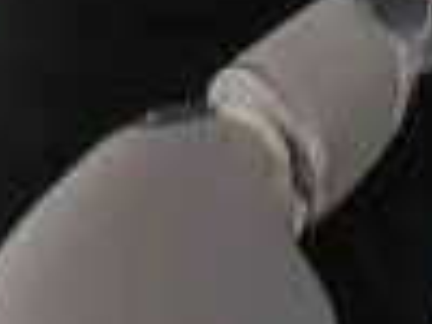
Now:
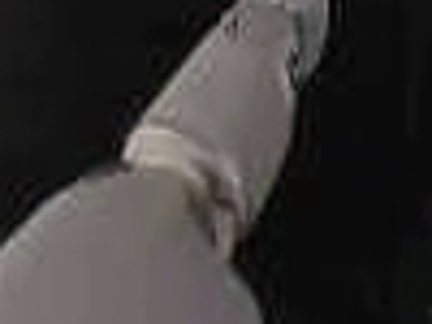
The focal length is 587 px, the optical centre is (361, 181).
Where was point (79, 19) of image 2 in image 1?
[83, 15]
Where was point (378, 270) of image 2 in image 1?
[387, 251]
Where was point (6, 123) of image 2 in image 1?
[11, 122]
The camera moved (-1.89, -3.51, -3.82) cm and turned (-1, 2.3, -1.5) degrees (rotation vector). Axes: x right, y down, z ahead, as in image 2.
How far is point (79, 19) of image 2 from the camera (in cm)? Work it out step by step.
Same point in image 1: (83, 15)
Lens distortion: too large to triangulate
Estimated depth ≈ 105.1 cm
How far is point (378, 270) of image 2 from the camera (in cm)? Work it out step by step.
Same point in image 1: (387, 251)
Lens distortion: too large to triangulate
Estimated depth ≈ 75.7 cm
